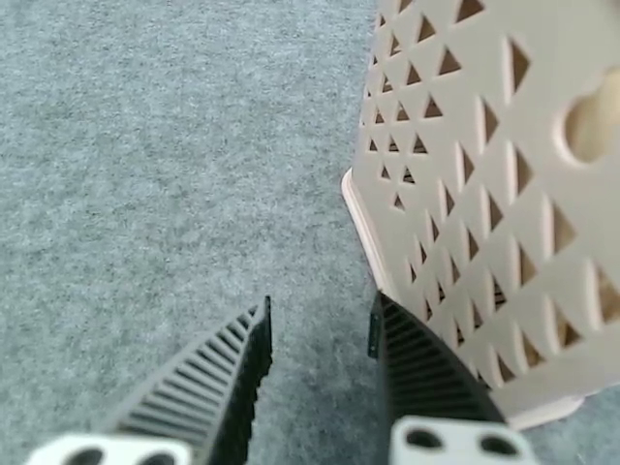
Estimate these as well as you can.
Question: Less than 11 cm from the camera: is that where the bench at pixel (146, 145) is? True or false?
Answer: False.

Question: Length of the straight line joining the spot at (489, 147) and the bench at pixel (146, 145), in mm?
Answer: 161 mm.

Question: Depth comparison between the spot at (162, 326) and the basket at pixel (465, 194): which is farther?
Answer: The spot at (162, 326).

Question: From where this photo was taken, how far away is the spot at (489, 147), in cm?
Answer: 9.9 cm.

